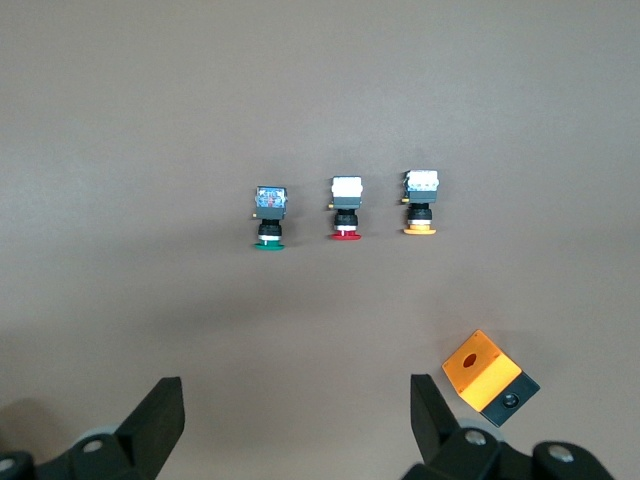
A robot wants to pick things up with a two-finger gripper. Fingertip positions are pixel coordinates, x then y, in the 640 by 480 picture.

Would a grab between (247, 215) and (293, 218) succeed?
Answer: Yes

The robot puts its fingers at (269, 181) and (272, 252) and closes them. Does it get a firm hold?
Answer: Yes

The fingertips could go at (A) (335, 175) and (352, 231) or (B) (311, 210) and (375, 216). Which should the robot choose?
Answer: B

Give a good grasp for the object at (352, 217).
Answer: [[321, 207], [366, 207]]

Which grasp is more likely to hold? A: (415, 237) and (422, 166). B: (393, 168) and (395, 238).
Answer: A

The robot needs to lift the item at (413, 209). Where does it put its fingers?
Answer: [[393, 201], [440, 202]]

